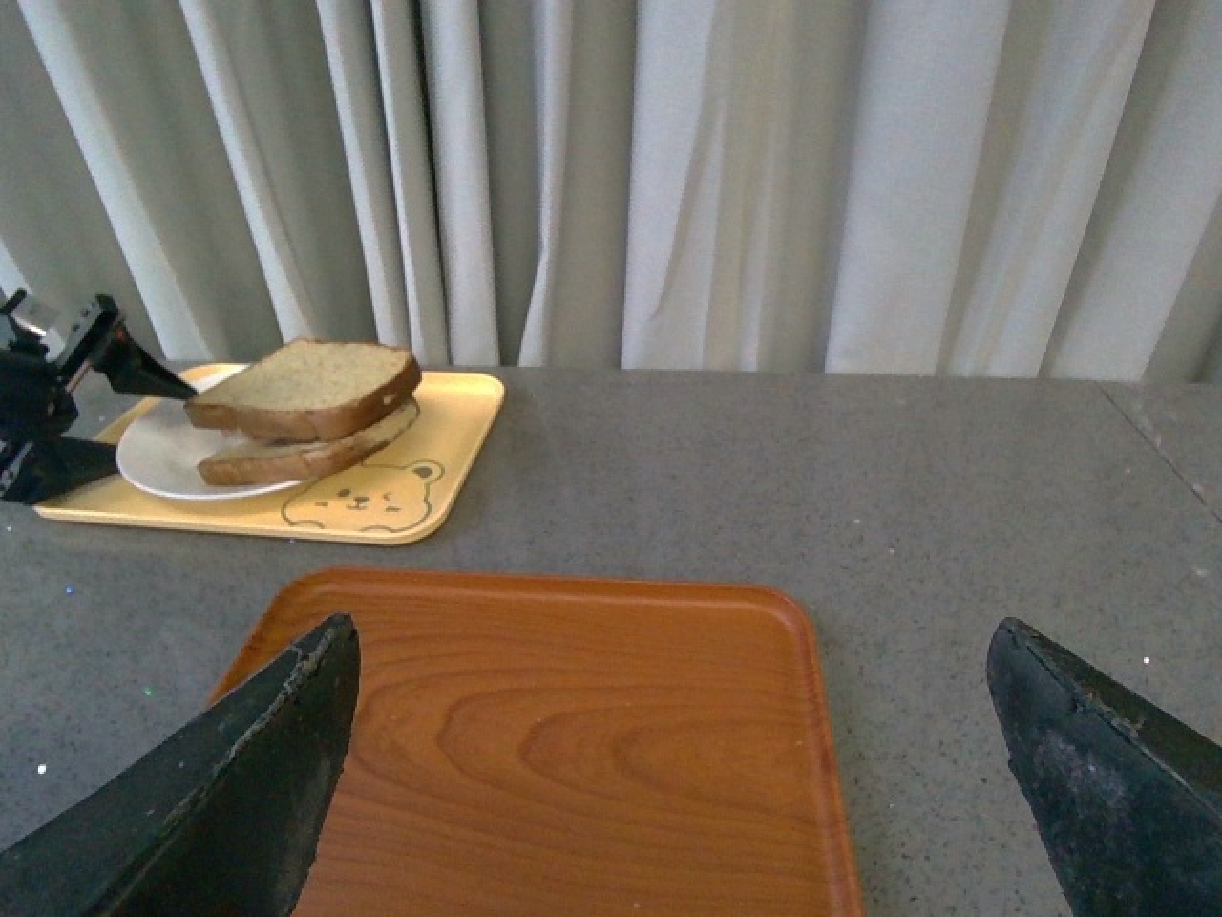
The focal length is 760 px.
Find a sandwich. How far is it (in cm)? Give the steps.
Location: (316, 405)
Opposite edges: (207, 428), (416, 385)
Apparent span = sqrt((416 - 207)^2 + (428 - 385)^2) = 213 px
Actual span ≈ 14.8 cm
Depth = focal length * actual span / apparent span = 760 * 14.8 / 213 = 52.8 cm
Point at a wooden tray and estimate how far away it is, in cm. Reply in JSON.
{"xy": [579, 746], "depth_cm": 36.7}
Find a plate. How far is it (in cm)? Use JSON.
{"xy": [159, 453], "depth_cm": 56.4}
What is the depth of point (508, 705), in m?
0.387
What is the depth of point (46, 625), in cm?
44.7
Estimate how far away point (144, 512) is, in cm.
53.5
